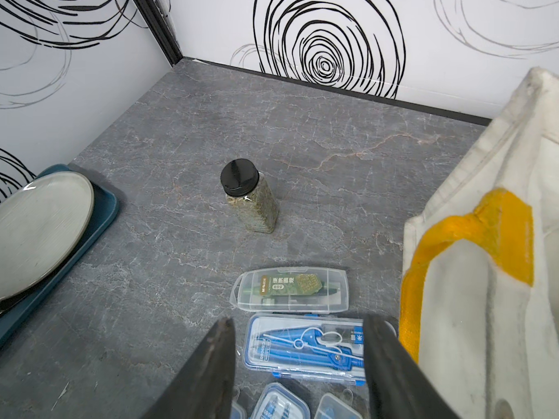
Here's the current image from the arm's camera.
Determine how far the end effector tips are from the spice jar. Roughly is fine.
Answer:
I estimate 0.22 meters.
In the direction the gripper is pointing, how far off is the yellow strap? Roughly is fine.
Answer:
Roughly 0.04 meters.
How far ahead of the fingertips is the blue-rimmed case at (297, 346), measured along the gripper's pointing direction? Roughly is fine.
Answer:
0.12 meters or so.
